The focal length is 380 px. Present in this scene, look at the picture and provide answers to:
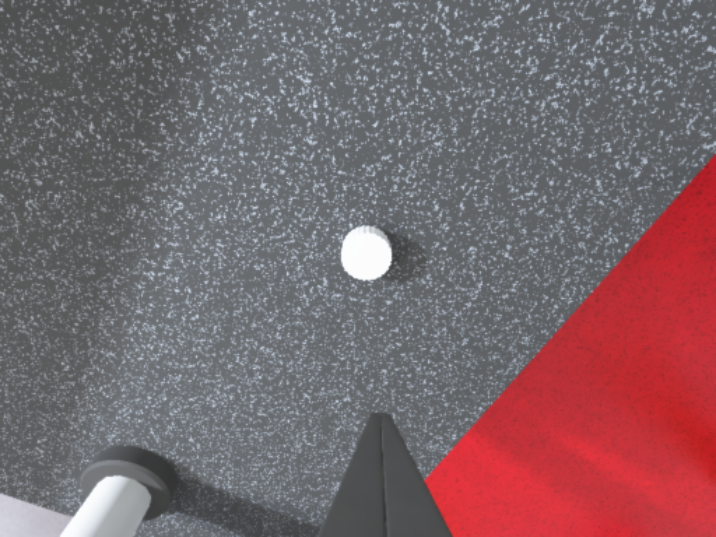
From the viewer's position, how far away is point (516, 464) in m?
1.57

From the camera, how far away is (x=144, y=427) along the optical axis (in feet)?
1.20

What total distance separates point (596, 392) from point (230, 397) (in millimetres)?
1506

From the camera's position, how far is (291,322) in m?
0.31

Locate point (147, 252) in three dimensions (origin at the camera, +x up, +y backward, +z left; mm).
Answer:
(12, -292, 163)

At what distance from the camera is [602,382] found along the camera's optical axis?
1.39 m

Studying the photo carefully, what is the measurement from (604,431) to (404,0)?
1.77 m

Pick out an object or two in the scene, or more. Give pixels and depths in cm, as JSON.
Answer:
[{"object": "cap", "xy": [367, 253], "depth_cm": 26.9}]

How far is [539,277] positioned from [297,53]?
234 millimetres

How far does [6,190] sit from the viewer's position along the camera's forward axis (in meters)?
0.28

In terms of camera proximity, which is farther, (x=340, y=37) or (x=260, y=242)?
(x=260, y=242)

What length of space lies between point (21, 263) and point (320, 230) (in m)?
0.24

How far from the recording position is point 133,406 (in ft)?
1.17

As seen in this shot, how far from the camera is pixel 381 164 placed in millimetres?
261

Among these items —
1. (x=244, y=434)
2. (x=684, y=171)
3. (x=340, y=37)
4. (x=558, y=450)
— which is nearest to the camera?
(x=340, y=37)

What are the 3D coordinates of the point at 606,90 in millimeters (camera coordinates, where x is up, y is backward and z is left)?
(113, -238, -157)

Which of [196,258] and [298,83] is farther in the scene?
[196,258]

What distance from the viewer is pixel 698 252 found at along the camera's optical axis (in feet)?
3.88
